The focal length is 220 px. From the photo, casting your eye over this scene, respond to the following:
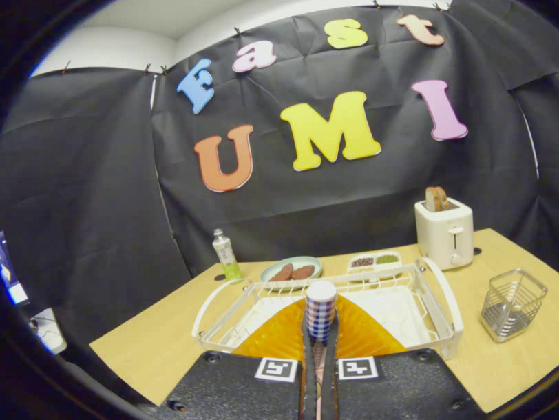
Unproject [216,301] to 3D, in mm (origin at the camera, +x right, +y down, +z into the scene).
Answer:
(-201, 308, 598)

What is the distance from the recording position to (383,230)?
768 mm

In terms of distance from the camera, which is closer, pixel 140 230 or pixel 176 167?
pixel 140 230

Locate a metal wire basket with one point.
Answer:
(511,303)

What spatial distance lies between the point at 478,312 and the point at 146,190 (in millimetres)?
1280

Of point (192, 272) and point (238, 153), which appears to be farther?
point (192, 272)

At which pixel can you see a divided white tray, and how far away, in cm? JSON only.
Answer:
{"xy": [374, 262], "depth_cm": 61.7}

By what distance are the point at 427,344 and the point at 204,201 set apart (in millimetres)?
1006

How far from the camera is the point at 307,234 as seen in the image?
871 mm

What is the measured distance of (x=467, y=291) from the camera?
305 mm

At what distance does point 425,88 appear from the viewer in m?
0.611

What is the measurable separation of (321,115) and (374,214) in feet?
1.603

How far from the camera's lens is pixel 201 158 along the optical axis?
3.194ft

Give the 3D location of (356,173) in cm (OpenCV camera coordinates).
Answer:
(28.0, -15.6, 77.6)

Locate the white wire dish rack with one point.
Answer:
[431, 304]

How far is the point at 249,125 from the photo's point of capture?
88.5 cm

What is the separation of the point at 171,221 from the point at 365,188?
3.055 ft

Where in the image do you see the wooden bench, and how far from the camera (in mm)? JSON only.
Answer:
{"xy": [163, 342], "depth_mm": 384}

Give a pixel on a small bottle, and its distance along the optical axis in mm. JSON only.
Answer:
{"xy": [227, 255], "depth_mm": 691}

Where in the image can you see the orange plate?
(279,338)

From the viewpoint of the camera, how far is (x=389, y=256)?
0.633m

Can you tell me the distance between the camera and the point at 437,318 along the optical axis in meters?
0.242

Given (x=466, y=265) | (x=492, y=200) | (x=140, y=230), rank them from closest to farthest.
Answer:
(x=466, y=265) < (x=492, y=200) < (x=140, y=230)
